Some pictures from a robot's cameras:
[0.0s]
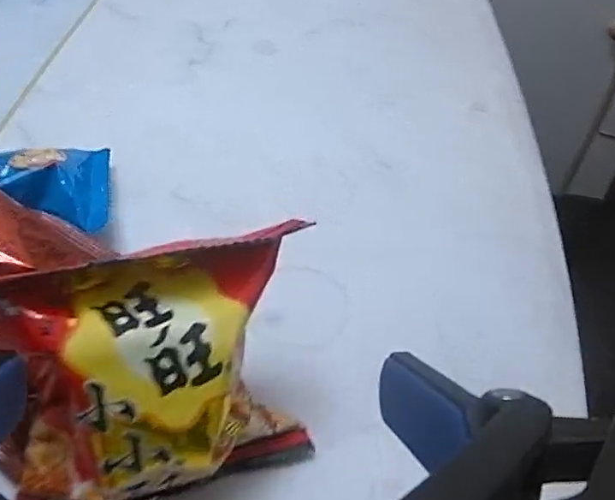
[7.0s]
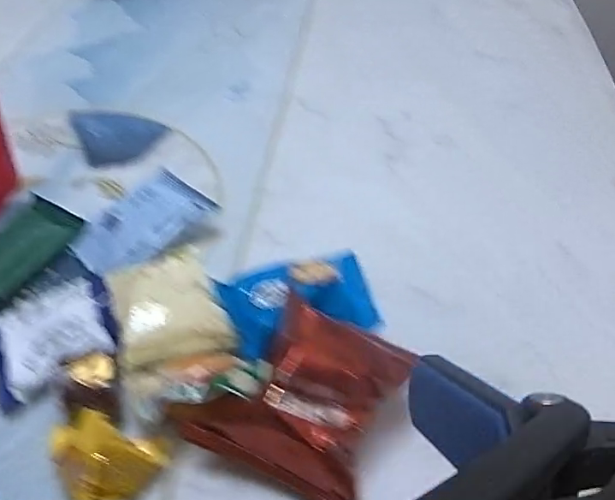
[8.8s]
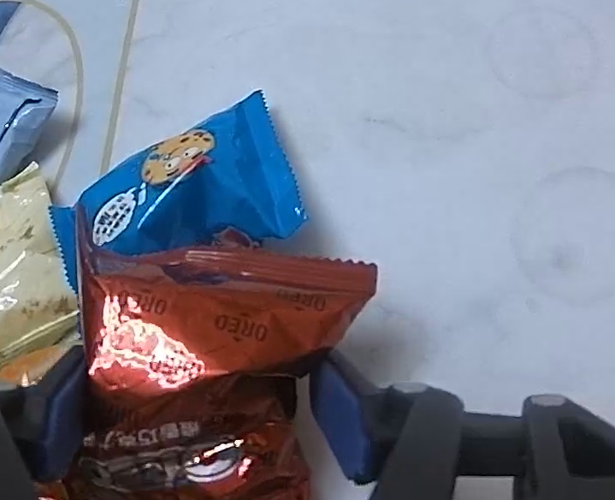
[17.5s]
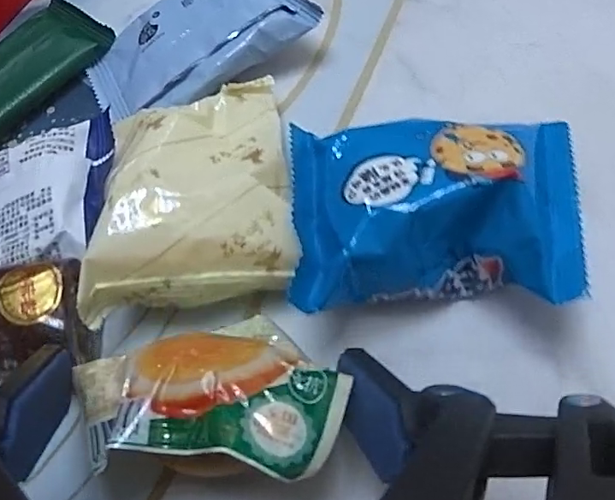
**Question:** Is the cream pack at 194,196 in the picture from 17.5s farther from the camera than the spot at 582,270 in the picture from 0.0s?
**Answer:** no

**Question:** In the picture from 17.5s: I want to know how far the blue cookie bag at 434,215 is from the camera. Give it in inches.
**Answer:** 6.1

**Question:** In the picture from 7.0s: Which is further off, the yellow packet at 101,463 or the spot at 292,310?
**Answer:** spot at 292,310

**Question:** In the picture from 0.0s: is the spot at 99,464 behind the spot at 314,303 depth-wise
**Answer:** no

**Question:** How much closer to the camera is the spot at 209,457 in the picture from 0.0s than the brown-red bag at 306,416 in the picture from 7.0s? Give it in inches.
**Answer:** 3.8

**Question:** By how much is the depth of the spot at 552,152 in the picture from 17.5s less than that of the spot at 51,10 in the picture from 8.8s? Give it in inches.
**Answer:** 5.1

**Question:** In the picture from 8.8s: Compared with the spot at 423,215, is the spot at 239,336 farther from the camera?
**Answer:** no

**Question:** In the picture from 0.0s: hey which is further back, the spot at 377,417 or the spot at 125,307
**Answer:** spot at 377,417

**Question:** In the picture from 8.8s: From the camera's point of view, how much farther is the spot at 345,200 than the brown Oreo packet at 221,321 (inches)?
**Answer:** 3.2

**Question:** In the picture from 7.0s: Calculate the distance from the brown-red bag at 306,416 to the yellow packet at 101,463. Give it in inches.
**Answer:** 3.6

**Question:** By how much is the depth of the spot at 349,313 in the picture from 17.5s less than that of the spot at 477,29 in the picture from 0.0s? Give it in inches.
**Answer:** 11.7

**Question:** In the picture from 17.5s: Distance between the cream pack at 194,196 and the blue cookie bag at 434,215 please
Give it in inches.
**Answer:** 2.5

